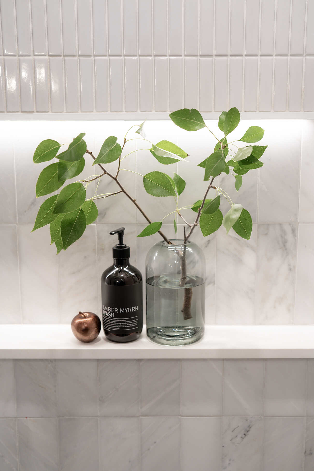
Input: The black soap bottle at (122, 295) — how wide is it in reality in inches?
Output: 2.9 inches.
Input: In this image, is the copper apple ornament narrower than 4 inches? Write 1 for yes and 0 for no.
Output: 1
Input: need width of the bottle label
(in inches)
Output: 2.9 inches.
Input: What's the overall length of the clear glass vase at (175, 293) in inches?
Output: 7.7 inches.
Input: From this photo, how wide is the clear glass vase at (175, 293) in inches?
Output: 4.2 inches.
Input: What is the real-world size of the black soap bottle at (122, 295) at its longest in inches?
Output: 8.2 inches.
